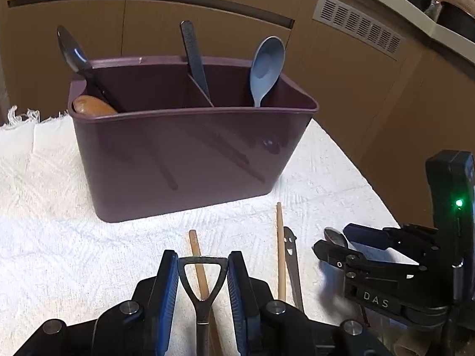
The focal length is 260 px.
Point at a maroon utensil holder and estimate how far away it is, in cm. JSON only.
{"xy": [176, 153], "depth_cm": 17.1}
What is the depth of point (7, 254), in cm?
16.1
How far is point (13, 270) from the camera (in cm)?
15.5
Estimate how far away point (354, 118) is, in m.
0.700
